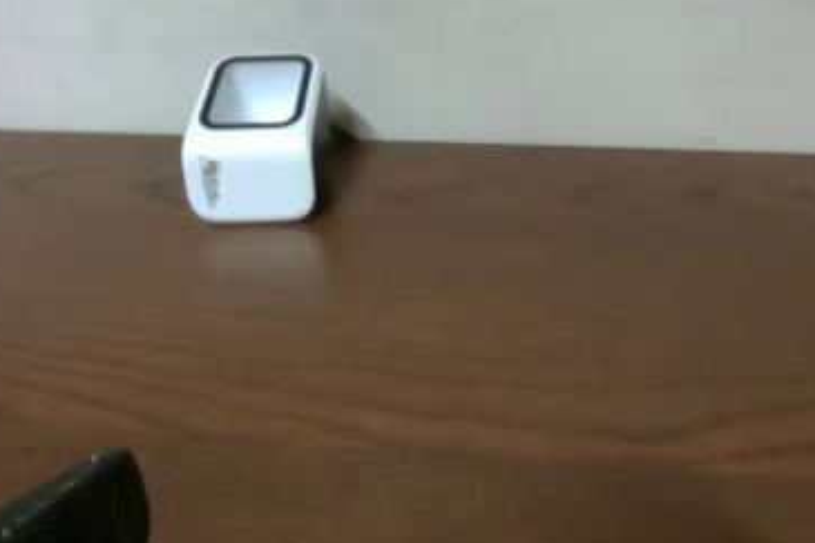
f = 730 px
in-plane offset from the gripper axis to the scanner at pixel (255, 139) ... left 6.2 inches and down 2.6 inches
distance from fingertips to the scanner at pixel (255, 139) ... 16.4 inches
